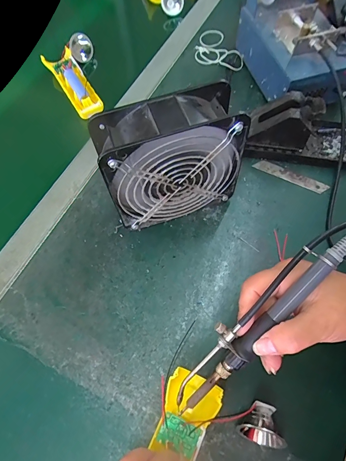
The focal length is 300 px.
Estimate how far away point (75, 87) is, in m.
0.492
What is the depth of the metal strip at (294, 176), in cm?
41.8
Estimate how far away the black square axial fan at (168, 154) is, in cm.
34.0
